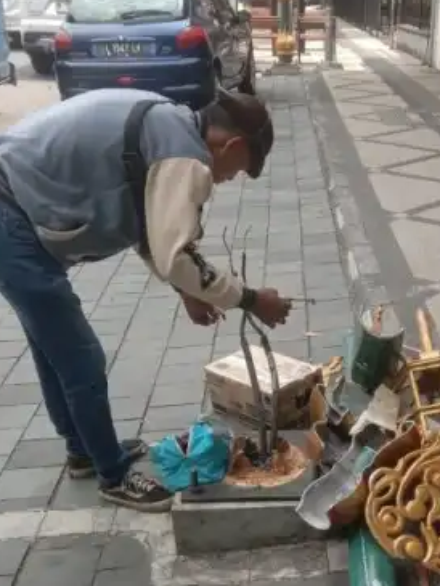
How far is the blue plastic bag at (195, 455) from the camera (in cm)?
252.5
